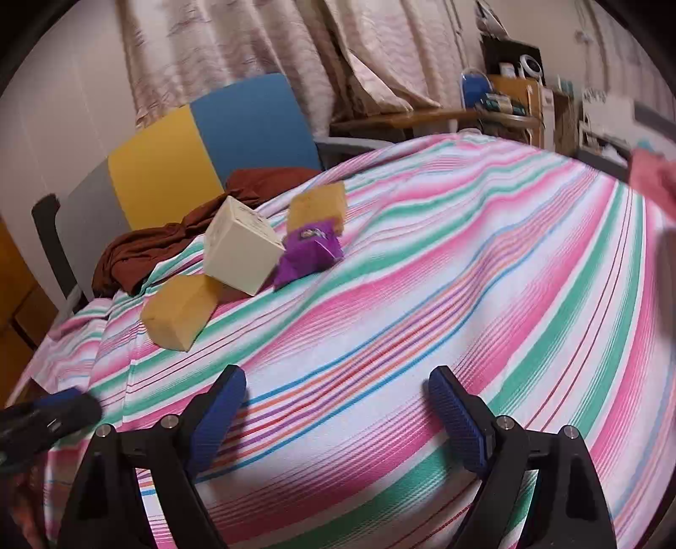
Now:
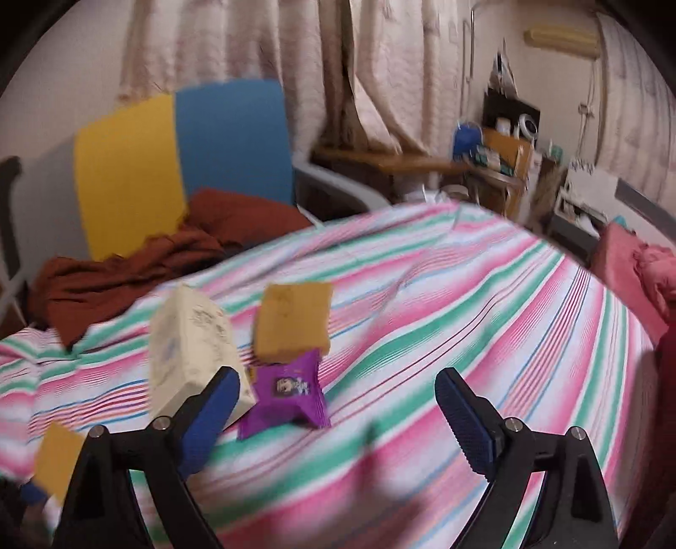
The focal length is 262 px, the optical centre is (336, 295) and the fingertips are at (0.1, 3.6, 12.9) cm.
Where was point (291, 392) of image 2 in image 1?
[312, 235]
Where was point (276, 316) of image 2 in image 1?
[301, 208]
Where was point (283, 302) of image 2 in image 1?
[307, 200]
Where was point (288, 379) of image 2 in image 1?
[309, 229]
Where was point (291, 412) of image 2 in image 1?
[311, 249]
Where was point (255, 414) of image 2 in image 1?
[285, 260]
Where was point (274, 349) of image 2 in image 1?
[301, 225]
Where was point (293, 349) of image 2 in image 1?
[315, 220]
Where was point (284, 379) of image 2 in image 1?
[306, 230]
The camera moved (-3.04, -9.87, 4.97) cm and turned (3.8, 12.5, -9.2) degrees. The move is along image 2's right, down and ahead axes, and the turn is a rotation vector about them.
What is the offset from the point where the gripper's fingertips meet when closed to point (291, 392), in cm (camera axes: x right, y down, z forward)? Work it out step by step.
Same point in image 1: (312, 235)
Lens distortion: small
With the camera's turn undone = (312, 235) rotated by (-3.8, -12.5, 9.2) degrees = (262, 243)
Parallax in y = 243 - 392 = -149 px
Pixels from centre = 243 - 295 = -52 px
Depth = (focal length × move down - pixels from centre × move ahead) / parallax = (262 × (-9.87) - (-52) × 4.97) / (-149) = (-2585.94 - (-258.44)) / (-149) = -2327.5 / (-149) = 15.6 cm
Right of the camera ≈ -2.8 cm
Down from the camera ≈ 6.1 cm
Offset = (right, down, depth) - fingertips = (-2.8, 6.1, 15.6) - (0.1, 3.6, 12.9) = (-2.9, 2.5, 2.7) cm
Would closing now pinch that exact spot? no
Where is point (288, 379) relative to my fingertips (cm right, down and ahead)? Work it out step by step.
Same point in image 1: (309, 229)
Lens distortion: small
With the camera's turn undone = (309, 229) rotated by (-3.8, -12.5, 9.2) degrees = (260, 237)
Parallax in y = 237 - 379 = -142 px
Pixels from centre = 237 - 295 = -58 px
Depth = (focal length × move down - pixels from centre × move ahead) / parallax = (262 × (-9.87) - (-58) × 4.97) / (-142) = (-2585.94 - (-288.26)) / (-142) = -2297.68 / (-142) = 16.2 cm
Right of the camera ≈ -3.1 cm
Down from the camera ≈ 5.5 cm
Offset = (right, down, depth) - fingertips = (-3.1, 5.5, 16.2) - (0.1, 3.6, 12.9) = (-3.2, 1.9, 3.3) cm
Would closing now pinch that exact spot? no
